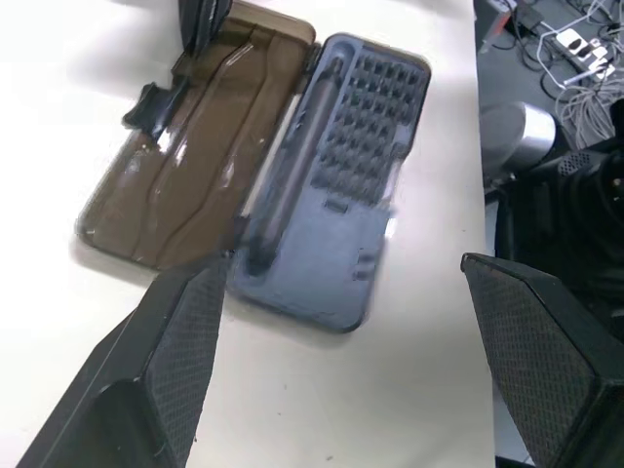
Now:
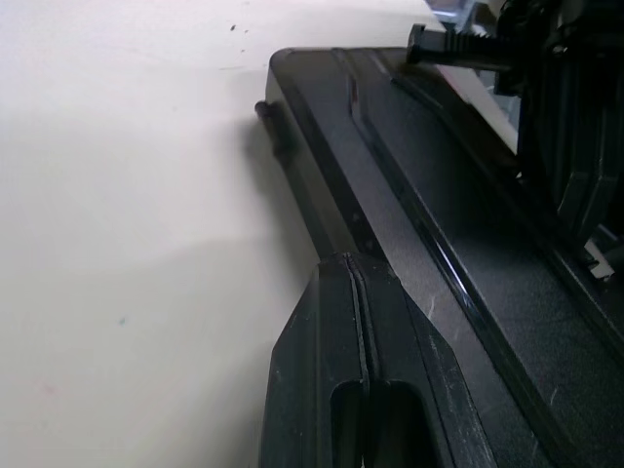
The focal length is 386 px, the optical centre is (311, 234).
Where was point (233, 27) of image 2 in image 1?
out of view
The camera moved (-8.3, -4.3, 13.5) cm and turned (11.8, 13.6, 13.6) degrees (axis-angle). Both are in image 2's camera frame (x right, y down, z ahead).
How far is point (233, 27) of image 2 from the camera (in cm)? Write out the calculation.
Match in image 1: out of view, so can't triangulate
Estimated depth ≈ 20.0 cm
